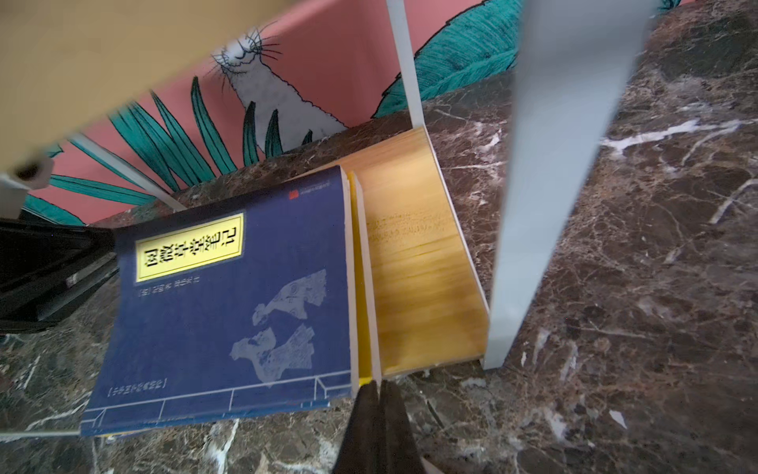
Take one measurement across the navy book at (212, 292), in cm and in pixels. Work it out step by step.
Real size ≈ 14.0 cm
Edge pixels: (202, 206), (228, 417)
Size in pixels = sqrt((228 - 202)^2 + (417 - 206)^2) = 213 px
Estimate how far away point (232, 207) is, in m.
0.195
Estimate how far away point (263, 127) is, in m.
0.373
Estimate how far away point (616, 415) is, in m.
0.147
